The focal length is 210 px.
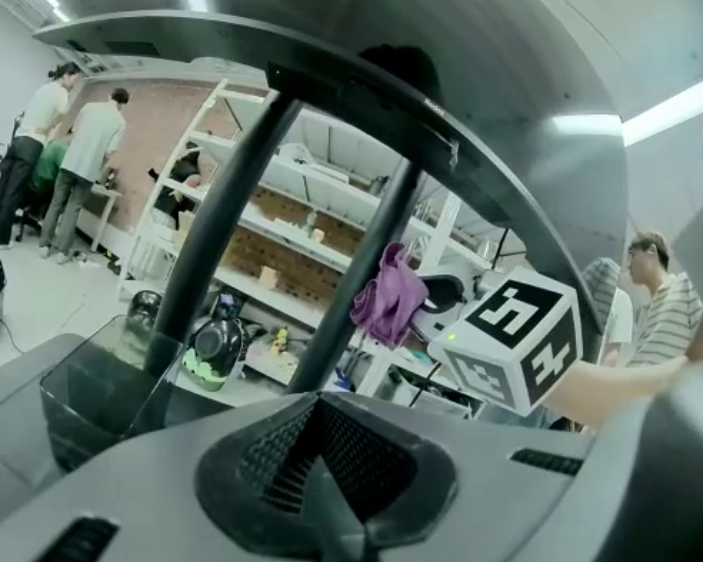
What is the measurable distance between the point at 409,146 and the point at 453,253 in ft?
4.746

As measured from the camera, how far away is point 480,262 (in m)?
1.413

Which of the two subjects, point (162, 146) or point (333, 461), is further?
point (162, 146)

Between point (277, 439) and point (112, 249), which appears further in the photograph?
point (112, 249)

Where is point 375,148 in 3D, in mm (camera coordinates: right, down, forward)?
(193, -949, 1437)

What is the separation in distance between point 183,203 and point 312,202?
1.306 metres

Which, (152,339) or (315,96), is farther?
(315,96)

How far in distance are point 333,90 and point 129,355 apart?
296 mm

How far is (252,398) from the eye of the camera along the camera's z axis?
1.127m

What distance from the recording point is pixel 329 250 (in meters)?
1.284

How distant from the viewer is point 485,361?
0.125 metres

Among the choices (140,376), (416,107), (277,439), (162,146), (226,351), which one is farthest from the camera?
(162,146)

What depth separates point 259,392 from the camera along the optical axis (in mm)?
1221

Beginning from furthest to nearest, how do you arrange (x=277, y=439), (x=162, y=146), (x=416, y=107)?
(x=162, y=146) > (x=416, y=107) > (x=277, y=439)

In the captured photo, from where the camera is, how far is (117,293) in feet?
3.572

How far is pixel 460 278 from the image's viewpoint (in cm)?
23.4

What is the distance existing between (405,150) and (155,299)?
123.1 cm

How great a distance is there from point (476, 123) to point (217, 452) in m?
0.301

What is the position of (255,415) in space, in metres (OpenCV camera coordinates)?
(-0.038, 0.056, 0.074)

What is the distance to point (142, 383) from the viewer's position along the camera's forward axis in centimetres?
9.7

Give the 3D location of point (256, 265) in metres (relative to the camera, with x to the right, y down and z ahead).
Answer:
(-0.883, -0.154, 1.889)

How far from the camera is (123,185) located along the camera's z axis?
1647 mm

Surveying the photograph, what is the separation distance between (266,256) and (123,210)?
201.0 centimetres
